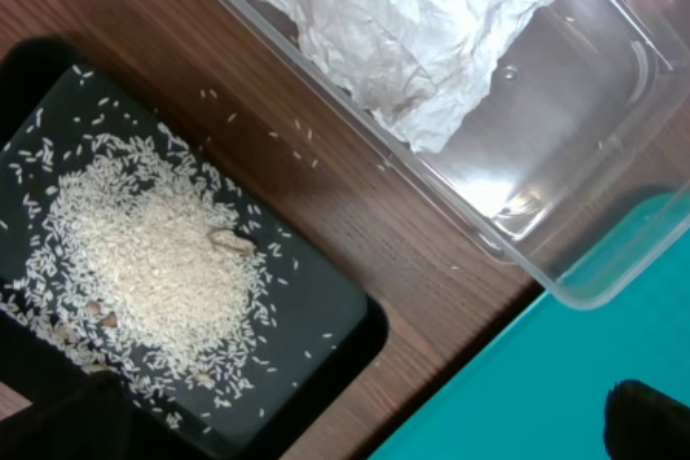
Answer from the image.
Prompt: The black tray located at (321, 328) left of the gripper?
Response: Yes

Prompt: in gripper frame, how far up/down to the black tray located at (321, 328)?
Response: Down: 14.9cm

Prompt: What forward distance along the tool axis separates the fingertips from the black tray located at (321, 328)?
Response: 21.3cm

